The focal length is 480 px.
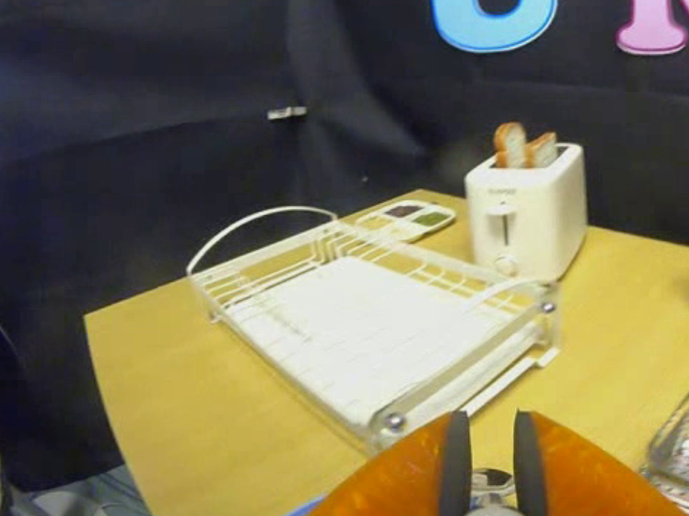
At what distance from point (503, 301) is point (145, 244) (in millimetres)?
896

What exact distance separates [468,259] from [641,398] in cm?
37.8

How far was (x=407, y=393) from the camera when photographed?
33.6 cm

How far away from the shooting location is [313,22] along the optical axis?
1.09 metres

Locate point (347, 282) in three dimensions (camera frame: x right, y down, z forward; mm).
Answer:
(3, 40, 682)

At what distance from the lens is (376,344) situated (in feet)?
1.75

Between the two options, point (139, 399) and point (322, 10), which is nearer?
point (139, 399)

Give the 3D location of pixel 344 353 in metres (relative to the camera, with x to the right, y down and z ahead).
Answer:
(-0.004, 0.121, 0.529)

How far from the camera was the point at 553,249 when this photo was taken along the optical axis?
1.804 ft

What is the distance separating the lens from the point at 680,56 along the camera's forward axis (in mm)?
519

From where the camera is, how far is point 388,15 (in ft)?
3.04

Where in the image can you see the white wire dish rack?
(378, 331)

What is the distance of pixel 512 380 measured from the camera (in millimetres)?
443

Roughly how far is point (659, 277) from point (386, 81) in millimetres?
759

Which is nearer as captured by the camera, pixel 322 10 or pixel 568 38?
pixel 568 38

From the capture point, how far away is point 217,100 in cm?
109.8

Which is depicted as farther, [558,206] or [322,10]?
[322,10]

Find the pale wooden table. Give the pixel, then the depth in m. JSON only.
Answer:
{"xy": [209, 439], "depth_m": 0.445}

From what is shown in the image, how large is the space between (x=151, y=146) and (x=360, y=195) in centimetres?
55.8
